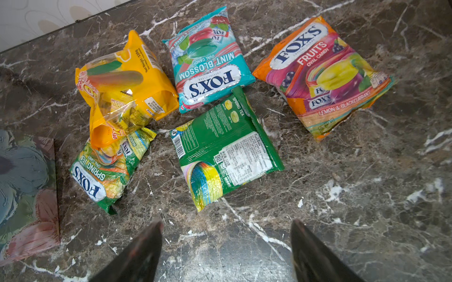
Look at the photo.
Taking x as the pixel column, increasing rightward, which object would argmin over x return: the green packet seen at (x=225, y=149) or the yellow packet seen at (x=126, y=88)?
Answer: the yellow packet
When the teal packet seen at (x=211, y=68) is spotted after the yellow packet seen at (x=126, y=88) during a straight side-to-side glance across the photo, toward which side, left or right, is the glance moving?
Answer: right
